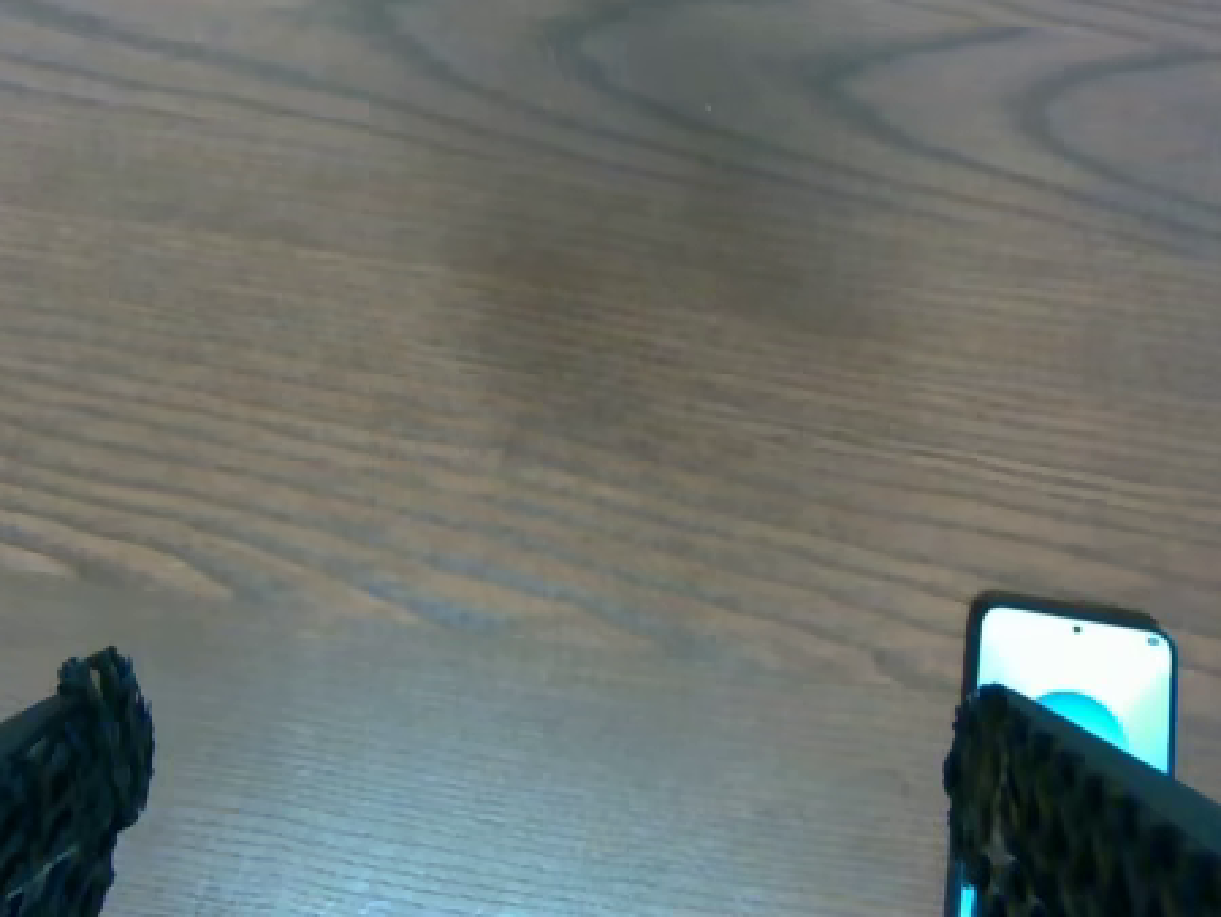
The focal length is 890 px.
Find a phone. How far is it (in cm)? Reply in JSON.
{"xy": [1081, 657], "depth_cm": 32.3}
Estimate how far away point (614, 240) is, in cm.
36.1
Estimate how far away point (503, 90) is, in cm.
37.4
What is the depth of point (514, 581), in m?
0.333
